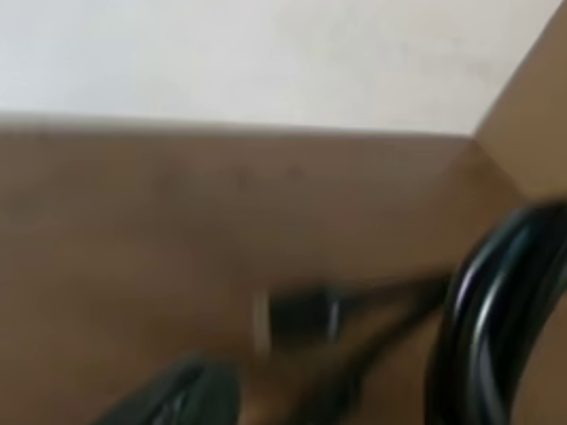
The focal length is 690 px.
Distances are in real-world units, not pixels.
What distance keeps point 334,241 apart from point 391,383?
0.17 m

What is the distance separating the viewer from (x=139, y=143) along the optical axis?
72.2 centimetres

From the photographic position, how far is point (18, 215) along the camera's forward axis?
592 millimetres

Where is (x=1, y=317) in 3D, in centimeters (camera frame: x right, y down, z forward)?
(-18.8, 7.0, 52.1)

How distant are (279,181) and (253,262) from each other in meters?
0.14

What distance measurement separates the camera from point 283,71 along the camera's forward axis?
2.576 feet

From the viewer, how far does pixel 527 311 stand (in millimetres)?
169

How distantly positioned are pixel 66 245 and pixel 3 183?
7.9 centimetres

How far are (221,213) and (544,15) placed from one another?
579 mm

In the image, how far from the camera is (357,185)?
831mm

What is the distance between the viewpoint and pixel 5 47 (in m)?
0.62

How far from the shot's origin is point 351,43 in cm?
80.5

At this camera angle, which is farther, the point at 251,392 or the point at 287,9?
the point at 287,9

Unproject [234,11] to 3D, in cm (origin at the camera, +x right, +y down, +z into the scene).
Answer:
(-4.7, -20.1, 69.7)

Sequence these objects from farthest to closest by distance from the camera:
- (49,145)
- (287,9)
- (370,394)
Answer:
1. (287,9)
2. (49,145)
3. (370,394)

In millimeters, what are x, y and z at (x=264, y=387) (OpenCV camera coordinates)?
(-12, 135, 560)

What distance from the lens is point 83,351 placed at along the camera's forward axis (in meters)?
0.53

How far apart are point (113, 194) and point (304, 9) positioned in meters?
0.28

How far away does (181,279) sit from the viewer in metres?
0.61

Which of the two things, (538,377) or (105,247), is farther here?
(538,377)

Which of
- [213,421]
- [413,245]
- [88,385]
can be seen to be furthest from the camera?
[413,245]

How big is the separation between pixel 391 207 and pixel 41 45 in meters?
0.41

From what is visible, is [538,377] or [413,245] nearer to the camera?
[538,377]
